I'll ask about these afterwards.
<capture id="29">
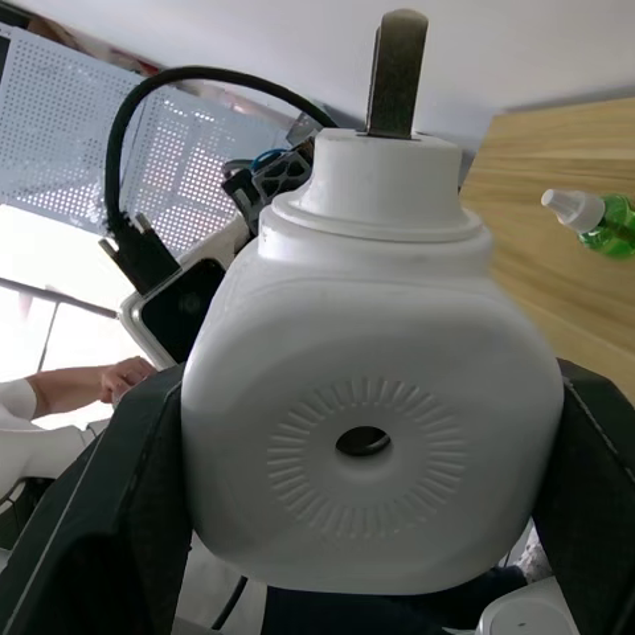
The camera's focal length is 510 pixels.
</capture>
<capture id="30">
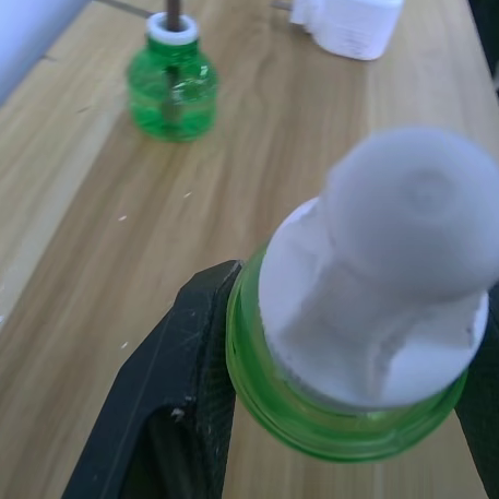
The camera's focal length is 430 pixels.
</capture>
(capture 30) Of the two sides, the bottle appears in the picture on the left.
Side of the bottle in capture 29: right.
